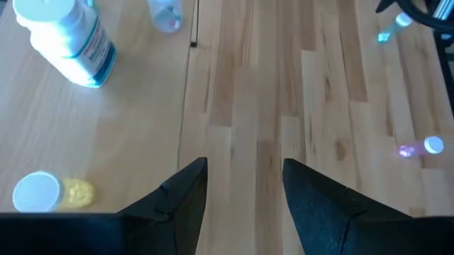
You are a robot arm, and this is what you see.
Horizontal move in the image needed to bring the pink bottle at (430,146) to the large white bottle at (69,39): left.
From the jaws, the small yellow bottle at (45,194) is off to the left as seen in the photo.
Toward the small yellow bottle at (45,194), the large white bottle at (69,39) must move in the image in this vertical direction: down.
